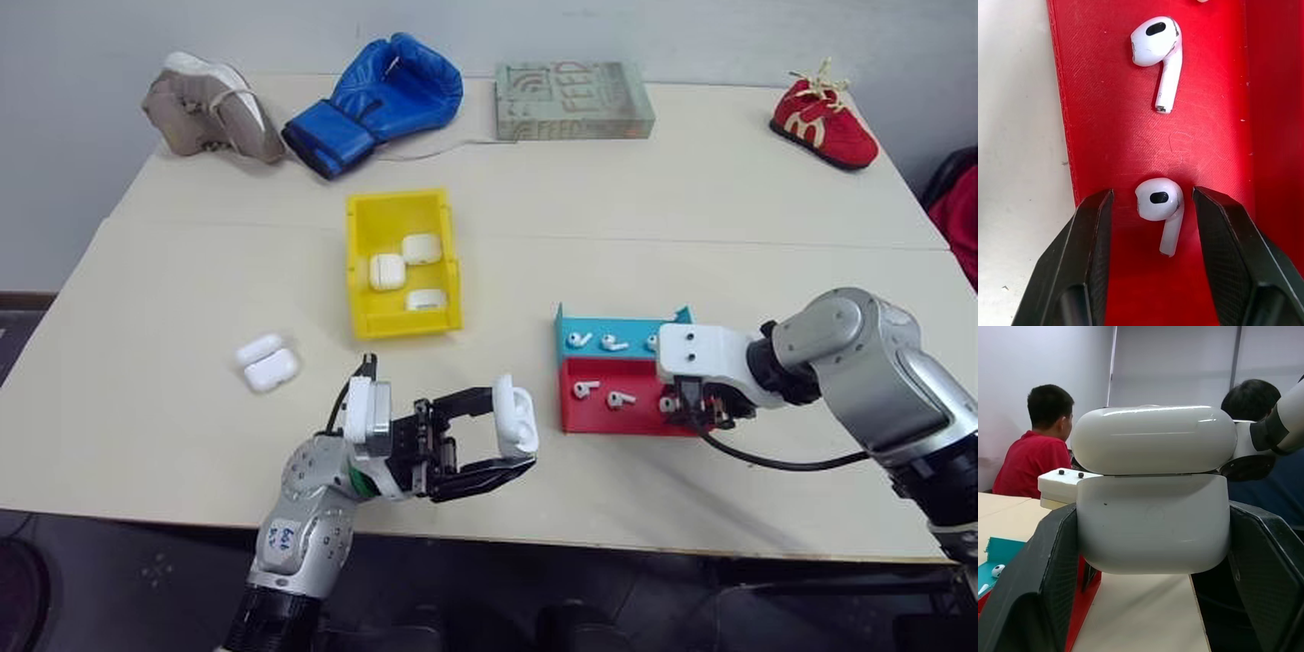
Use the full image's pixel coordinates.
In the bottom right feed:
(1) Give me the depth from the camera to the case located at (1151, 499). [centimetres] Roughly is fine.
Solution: 9 cm.
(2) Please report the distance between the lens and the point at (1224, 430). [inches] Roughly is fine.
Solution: 3 in.
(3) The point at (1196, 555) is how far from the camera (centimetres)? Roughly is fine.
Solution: 8 cm.
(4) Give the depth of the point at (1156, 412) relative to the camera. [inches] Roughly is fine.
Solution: 3 in.
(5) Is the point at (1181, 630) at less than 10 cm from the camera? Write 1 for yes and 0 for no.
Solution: 0
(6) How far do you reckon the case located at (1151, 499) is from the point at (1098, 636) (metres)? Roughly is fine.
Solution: 0.20 m.
